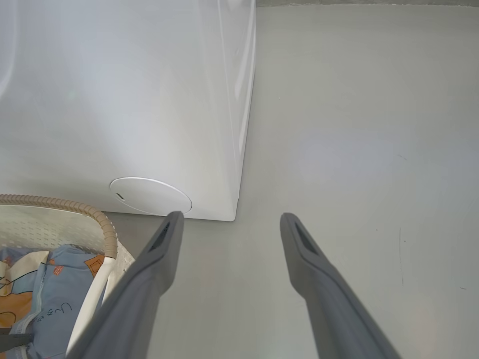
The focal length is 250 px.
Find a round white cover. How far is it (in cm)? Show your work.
Pixel: (150, 195)
Edge pixels: (109, 189), (191, 204)
Size in the image = sqrt((191 - 109)^2 + (204 - 189)^2) = 83 px
Actual size: about 10.7 cm
Distance from the camera = focal length * actual size / size in the image = 250 * 10.7 / 83 = 32.2 cm
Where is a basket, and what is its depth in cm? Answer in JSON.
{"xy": [104, 224], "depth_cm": 24.0}
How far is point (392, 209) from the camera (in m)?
0.352
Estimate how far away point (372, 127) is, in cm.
44.0
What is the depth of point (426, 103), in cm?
45.8
